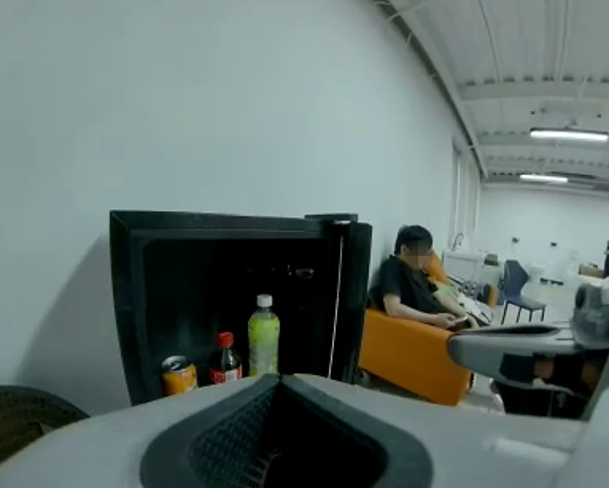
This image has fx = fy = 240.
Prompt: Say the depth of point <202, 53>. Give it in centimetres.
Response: around 59.1 cm

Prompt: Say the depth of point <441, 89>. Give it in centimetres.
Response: around 259.2 cm

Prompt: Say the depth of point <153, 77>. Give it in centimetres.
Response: around 50.5 cm

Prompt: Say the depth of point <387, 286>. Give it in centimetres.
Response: around 139.5 cm

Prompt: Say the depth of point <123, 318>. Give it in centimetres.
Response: around 22.4 cm

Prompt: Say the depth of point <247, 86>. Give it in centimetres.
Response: around 72.2 cm

